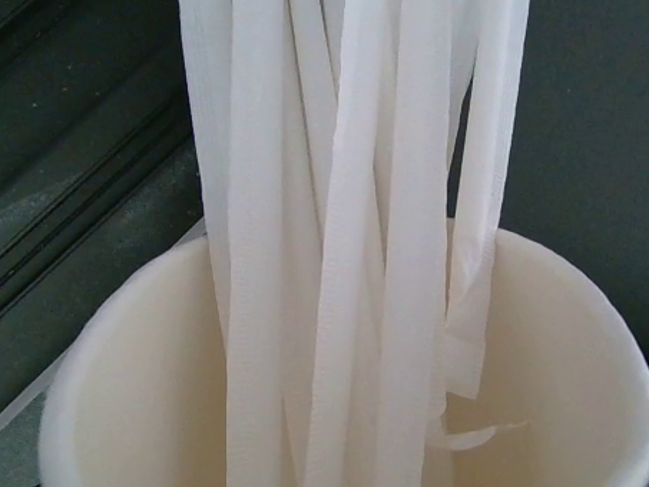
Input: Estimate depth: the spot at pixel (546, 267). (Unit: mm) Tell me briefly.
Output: 92 mm from the camera.
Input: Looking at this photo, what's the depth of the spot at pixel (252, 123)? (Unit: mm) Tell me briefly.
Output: Looks like 94 mm.
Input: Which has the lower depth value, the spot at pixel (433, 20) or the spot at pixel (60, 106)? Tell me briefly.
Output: The spot at pixel (433, 20) sits closer.
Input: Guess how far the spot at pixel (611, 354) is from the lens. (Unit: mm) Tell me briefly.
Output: Estimated at 77 mm.
